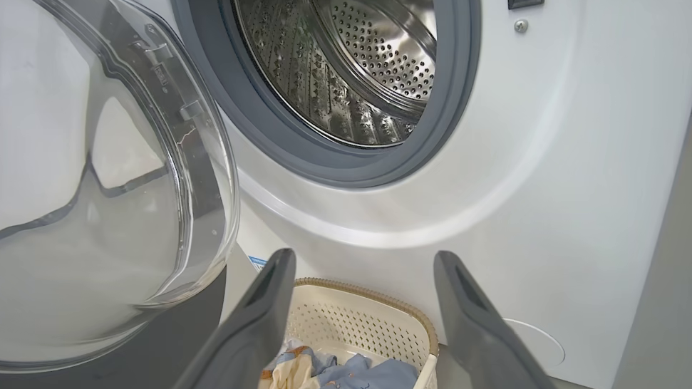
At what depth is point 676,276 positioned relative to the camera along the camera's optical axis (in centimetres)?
48.5

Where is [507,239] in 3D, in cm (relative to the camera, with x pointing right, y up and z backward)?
(14.7, -4.1, -31.5)

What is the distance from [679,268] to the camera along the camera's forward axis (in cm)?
49.3

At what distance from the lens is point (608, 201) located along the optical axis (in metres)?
0.246

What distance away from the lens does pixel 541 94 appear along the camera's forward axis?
24.1 centimetres

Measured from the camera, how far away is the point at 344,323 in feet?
1.778

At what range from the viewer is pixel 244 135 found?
1.454 ft

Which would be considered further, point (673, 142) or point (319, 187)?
point (319, 187)

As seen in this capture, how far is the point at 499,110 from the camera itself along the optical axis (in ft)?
0.872

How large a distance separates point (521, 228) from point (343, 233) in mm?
222

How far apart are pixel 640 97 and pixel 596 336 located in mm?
248

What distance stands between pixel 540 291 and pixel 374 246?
0.606 feet

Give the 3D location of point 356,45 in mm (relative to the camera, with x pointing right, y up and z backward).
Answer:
(19, 262, -623)

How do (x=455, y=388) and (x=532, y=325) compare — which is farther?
(x=455, y=388)

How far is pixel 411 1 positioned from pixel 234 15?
1.014ft

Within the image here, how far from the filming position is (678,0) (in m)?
0.166

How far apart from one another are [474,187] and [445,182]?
0.092 ft

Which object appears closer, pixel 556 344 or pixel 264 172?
pixel 556 344

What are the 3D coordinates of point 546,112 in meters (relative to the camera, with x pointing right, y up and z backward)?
(0.142, 0.058, -0.243)

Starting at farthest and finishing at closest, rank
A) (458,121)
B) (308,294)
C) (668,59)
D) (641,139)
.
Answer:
(308,294) → (458,121) → (641,139) → (668,59)

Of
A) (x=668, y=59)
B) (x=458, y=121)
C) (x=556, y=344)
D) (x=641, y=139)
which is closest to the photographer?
(x=668, y=59)

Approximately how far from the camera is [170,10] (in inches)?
14.59

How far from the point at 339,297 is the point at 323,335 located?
0.101 meters
